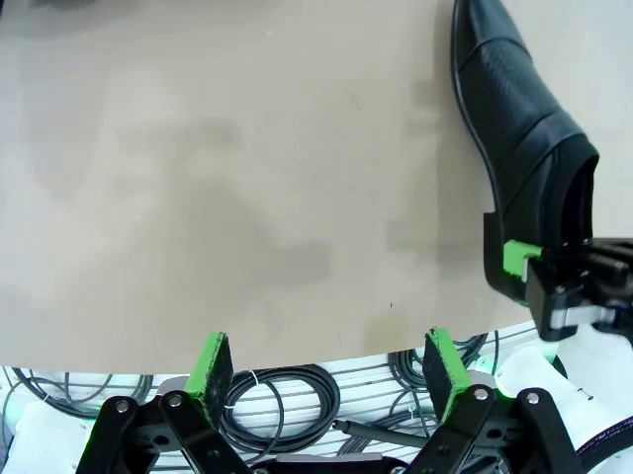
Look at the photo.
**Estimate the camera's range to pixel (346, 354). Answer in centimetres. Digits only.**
32.0

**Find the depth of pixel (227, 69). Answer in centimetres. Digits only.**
23.5

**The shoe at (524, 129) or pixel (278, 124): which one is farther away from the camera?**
pixel (278, 124)

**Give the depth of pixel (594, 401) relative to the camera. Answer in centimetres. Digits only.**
40.2

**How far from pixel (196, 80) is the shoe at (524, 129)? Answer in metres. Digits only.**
0.236

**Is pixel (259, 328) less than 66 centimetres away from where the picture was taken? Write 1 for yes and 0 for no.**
1

